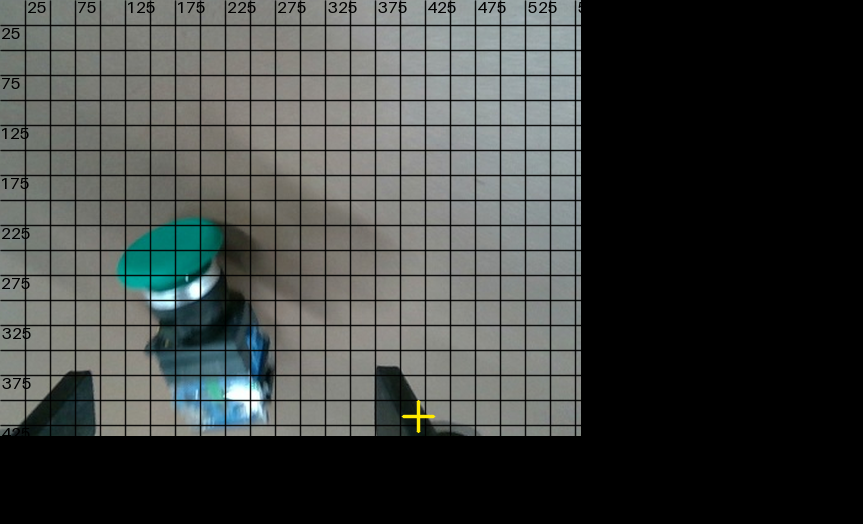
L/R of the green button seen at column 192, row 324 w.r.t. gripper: Left
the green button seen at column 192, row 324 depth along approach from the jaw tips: 1 cm
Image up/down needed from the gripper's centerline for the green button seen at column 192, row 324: Up
